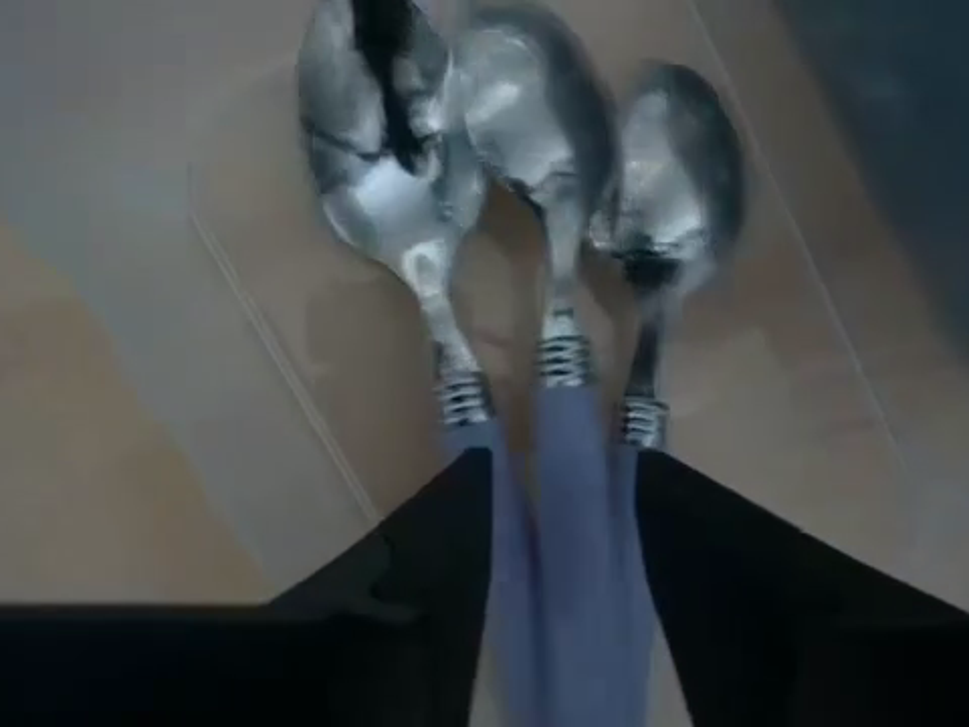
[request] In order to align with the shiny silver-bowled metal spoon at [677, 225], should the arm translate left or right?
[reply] right
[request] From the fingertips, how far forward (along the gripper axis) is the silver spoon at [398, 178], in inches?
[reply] 0.9
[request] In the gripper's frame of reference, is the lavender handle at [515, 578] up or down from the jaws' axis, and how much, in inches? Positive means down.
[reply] 1.0
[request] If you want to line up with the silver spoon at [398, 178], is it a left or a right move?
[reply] left
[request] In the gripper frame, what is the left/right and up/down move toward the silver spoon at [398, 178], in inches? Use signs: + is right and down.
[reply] (-1.2, -1.9)
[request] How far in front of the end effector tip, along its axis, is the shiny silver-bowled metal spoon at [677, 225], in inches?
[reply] 1.3
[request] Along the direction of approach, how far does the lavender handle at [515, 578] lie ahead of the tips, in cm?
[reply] 0.6
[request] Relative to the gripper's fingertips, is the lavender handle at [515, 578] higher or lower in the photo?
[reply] lower
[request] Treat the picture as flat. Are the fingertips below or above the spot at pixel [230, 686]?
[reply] above
